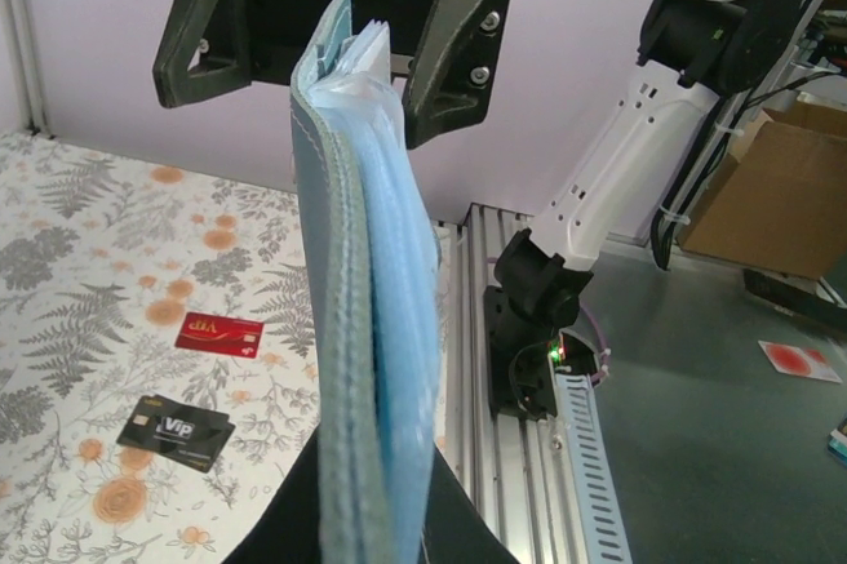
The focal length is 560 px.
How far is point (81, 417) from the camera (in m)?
0.497
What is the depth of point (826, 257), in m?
0.862
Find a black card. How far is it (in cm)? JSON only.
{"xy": [183, 431], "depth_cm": 50.3}
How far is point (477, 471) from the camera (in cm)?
52.5
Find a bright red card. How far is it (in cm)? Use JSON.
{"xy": [803, 363], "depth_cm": 72.7}
